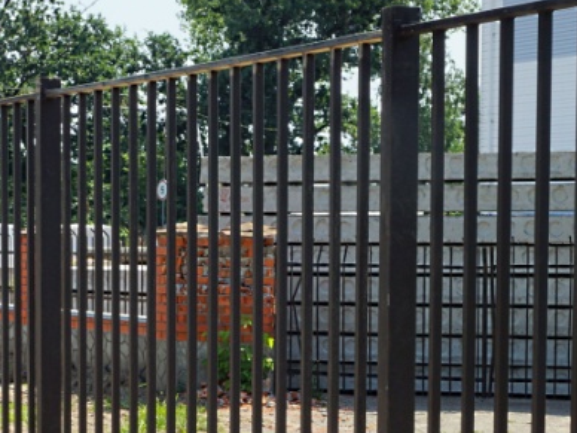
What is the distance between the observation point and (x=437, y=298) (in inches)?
123

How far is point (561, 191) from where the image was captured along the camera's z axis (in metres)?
9.48

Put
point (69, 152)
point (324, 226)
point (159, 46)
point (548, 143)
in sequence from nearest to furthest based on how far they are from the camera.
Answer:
1. point (548, 143)
2. point (69, 152)
3. point (324, 226)
4. point (159, 46)

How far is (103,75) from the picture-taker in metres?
41.8

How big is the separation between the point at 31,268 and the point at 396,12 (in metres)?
2.23

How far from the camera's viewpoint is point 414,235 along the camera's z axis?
3.21 m

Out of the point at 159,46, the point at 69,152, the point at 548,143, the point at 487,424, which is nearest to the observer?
the point at 548,143

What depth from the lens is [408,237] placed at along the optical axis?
3.21 m

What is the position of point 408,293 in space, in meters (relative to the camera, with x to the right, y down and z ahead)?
(0.29, 0.19, 3.24)

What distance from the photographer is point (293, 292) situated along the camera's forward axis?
1002 centimetres

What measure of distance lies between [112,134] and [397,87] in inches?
60.4

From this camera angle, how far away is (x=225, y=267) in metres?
9.69

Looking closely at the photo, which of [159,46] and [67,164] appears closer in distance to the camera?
[67,164]

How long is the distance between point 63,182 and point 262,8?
33.6m

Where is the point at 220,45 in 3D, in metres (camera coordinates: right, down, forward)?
(-2.05, -5.21, 40.74)

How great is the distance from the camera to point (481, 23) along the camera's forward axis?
9.83ft

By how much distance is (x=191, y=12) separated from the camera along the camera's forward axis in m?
40.5

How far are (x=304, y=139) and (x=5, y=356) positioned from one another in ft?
7.02

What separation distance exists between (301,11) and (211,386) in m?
33.8

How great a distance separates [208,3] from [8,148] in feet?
113

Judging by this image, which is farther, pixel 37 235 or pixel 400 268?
pixel 37 235

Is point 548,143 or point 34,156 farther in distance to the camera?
point 34,156

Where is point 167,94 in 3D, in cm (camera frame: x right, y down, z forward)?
(-37, -38, 415)
